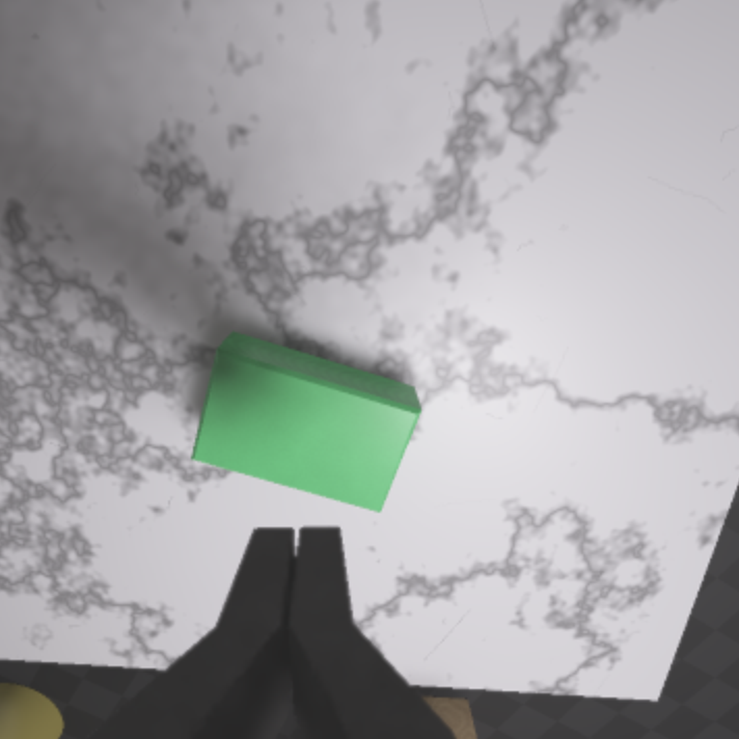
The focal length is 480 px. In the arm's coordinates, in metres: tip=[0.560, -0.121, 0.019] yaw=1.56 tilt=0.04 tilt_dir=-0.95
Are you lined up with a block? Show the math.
Block: at (304, 422)
Going straight down, the gripper lands at: (317, 443)
Gap right in the picture ≈ -0.005 m
Gap up in the picture ≈ 0.008 m
Picture right, in the arm's axes = (cos(yaw), sin(yaw)) = (cos(1.56), sin(1.56)) = (0.011, 1.000)
Picture up, in the arm's axes = (-sin(yaw), cos(yaw)) = (-1.000, 0.011)
Move = gap right * picture right + gap up * picture up = -0.005 * (0.011, 1.000) + 0.008 * (-1.000, 0.011) = (-0.008, -0.005) m
New position = tip + move = (0.560, -0.121) + (-0.008, -0.005) = (0.552, -0.126) m
Length of the move = sqrt((-0.008)^2 + (-0.005)^2) = 0.009 m
Lined up (within 0.02 m)? 0.009 < 0.02, so yes
